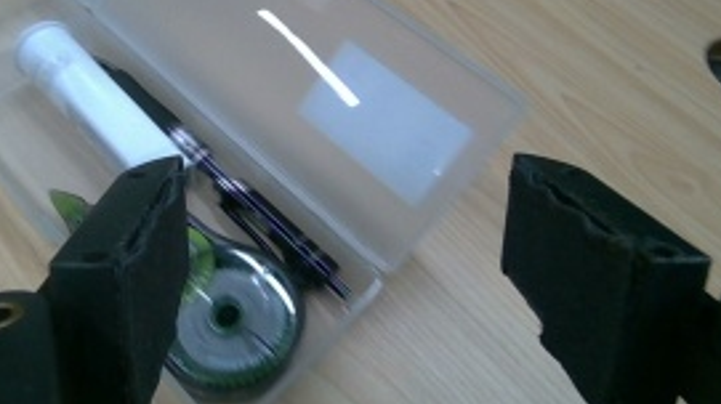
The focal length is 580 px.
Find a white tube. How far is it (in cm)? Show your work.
Location: (91, 107)
Opposite edges: (79, 123), (117, 87)
Apparent span = √((117 − 79)² + (123 − 87)²) = 52 px
Actual span ≈ 2.0 cm
Distance = focal length × actual span / apparent span = 580 × 2.0 / 52 = 22.3 cm
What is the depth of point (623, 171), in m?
0.250
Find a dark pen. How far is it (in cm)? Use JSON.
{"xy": [251, 200], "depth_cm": 22.0}
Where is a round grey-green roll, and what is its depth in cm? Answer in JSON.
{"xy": [232, 320], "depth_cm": 18.4}
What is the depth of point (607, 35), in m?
0.297
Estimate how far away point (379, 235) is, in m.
0.195
